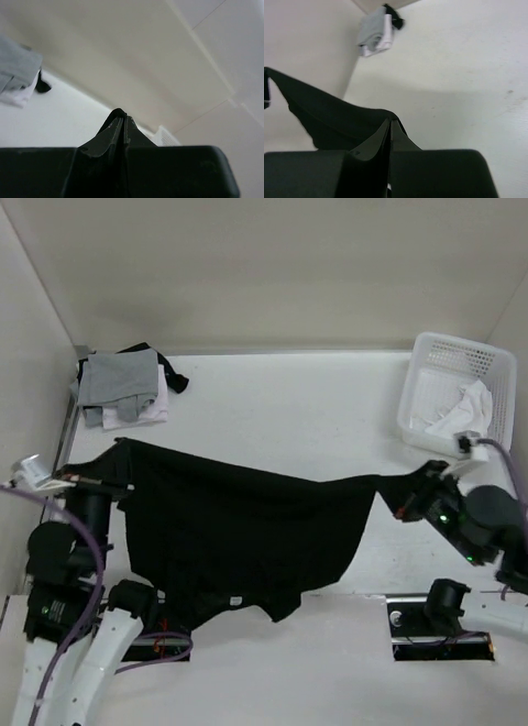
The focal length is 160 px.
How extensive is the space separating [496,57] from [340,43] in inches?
29.35

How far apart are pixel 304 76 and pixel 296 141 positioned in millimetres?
311

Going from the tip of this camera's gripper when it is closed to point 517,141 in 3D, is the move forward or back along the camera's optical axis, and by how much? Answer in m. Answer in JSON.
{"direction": "forward", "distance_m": 0.188}

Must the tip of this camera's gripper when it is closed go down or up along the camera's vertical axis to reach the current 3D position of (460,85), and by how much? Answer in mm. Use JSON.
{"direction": "up", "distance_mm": 63}

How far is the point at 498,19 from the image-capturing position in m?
0.46

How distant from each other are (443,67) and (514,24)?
0.21 m

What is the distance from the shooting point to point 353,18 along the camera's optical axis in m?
0.91

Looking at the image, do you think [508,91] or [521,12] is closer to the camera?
[508,91]

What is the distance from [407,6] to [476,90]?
0.56m

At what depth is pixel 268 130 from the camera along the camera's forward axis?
0.67 meters

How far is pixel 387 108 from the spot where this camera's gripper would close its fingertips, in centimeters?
46.7

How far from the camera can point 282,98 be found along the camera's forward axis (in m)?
0.70

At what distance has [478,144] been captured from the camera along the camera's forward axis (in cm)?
38.3

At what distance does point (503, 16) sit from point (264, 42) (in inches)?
33.12

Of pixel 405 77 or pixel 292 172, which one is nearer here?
pixel 292 172

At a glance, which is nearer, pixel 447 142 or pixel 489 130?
pixel 489 130

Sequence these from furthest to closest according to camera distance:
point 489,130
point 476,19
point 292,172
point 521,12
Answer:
point 476,19
point 521,12
point 489,130
point 292,172

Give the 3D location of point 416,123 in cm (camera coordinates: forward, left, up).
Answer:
(51.2, -6.3, -7.1)

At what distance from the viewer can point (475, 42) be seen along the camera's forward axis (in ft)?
1.57

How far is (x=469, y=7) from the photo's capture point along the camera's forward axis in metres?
0.54

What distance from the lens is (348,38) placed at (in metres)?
0.90

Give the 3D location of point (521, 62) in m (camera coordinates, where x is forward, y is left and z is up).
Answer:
(0.383, -0.298, 0.091)

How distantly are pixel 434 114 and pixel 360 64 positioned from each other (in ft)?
1.75

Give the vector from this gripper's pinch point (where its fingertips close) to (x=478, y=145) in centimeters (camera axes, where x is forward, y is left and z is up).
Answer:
(23.2, -19.9, -8.7)

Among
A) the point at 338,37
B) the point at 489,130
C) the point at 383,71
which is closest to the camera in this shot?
the point at 489,130

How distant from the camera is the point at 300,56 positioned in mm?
732

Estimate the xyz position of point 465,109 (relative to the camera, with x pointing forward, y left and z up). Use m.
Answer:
(0.430, -0.184, -0.024)
